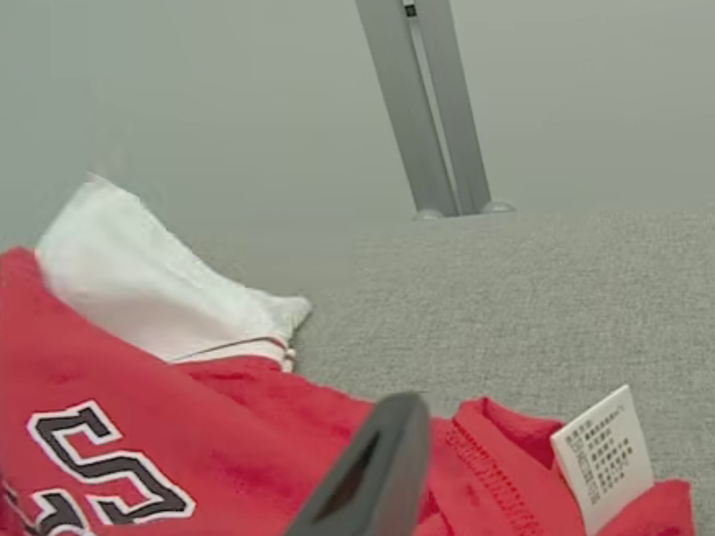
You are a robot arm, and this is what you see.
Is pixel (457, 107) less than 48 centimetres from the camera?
no
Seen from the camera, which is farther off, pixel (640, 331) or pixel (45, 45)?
The farther one is pixel (45, 45).
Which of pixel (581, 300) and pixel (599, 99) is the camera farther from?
Pixel (599, 99), by depth.
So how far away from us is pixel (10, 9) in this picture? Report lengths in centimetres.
Maybe 83.0 centimetres.
